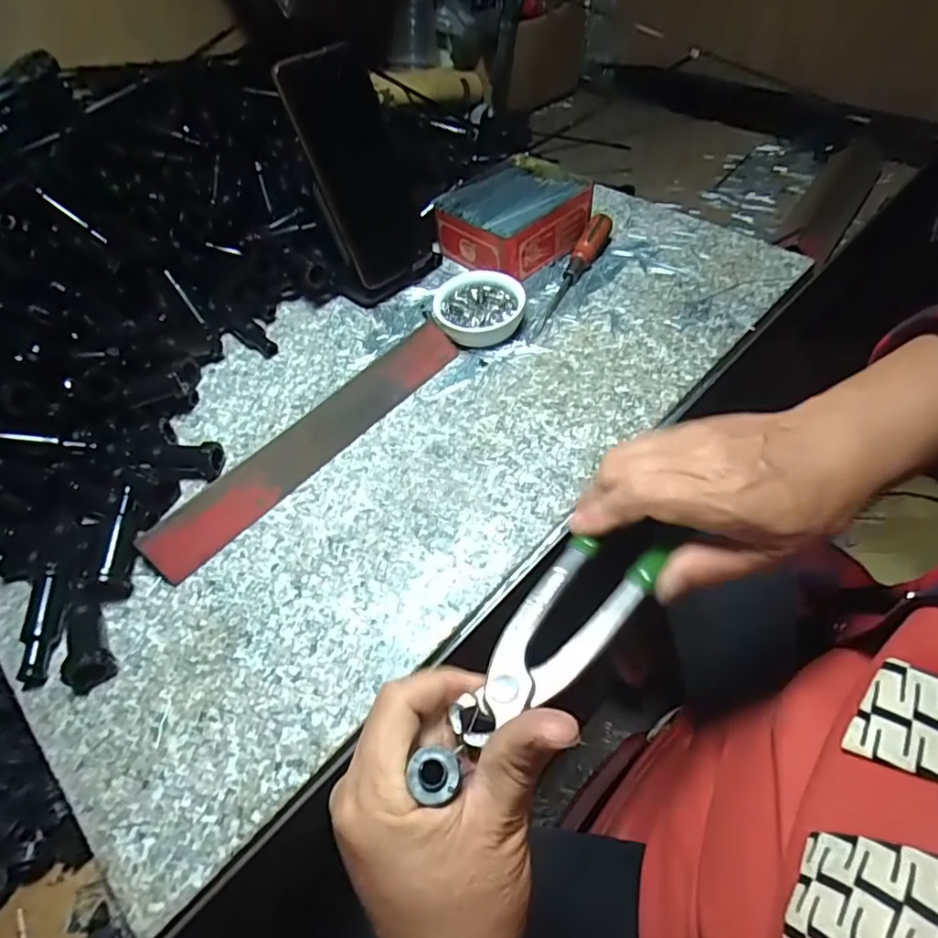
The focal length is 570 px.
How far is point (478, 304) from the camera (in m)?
0.449
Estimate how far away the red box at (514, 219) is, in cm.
52.9
